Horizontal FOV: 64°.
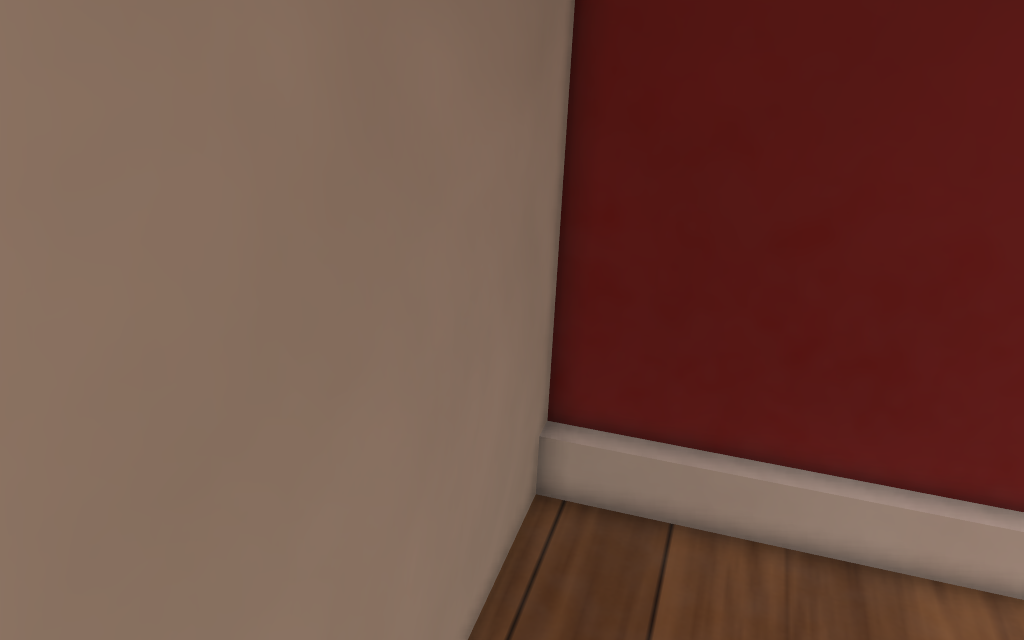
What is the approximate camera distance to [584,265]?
38.31 inches

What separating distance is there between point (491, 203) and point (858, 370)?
19.63 inches

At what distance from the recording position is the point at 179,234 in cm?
31.2

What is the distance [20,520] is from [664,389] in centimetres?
82.2

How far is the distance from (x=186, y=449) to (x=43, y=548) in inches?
2.88

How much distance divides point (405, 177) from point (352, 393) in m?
0.138

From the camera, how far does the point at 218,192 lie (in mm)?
331

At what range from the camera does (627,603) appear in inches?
35.47

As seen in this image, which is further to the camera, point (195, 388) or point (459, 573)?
point (459, 573)

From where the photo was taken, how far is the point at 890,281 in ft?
2.874

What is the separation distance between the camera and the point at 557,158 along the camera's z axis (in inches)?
35.27

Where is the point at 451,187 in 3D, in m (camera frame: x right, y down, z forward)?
(-0.044, -0.096, 0.590)

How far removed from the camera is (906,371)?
90.9 centimetres

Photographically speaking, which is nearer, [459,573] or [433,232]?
[433,232]

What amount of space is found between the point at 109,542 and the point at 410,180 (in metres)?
0.288

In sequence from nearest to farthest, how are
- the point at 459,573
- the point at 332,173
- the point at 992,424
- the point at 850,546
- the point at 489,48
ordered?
the point at 332,173 → the point at 489,48 → the point at 459,573 → the point at 992,424 → the point at 850,546

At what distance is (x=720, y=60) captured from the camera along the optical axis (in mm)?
841

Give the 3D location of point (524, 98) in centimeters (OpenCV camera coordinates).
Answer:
(1.1, -20.0, 73.5)

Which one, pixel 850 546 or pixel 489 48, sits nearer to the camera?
pixel 489 48

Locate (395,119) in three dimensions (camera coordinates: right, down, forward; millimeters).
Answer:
(-69, -119, 481)

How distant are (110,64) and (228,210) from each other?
8.3 centimetres

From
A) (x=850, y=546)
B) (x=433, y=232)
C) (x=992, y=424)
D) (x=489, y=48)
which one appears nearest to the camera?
(x=433, y=232)

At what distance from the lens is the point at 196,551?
355 mm
